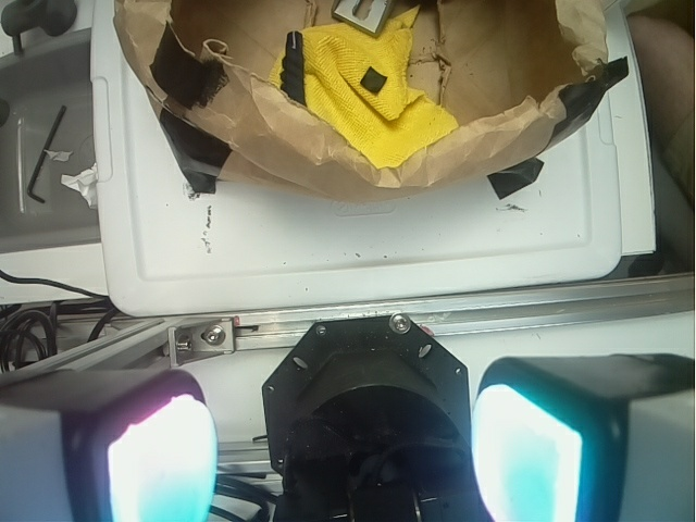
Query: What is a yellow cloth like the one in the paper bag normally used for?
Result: Wiping and cleaning surfaces
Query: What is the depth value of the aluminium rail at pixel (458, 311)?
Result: 268 mm
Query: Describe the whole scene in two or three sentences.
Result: An open brown paper bag patched with black tape sits on a white plastic lid, with a yellow cloth and a few small items inside it. A metal rail runs across below the lid, with a black mount in front of it, and two glowing gripper fingers reach in from the bottom corners. A grey tray holding a thin dark tool and scraps of white paper is at the left.
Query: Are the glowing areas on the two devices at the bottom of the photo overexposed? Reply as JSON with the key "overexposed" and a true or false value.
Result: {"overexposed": true}
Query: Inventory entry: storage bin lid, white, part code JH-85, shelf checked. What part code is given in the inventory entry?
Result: JH-85
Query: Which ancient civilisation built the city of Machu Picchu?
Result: The Inca
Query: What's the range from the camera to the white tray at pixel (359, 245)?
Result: 272 mm
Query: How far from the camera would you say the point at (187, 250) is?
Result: 279 mm
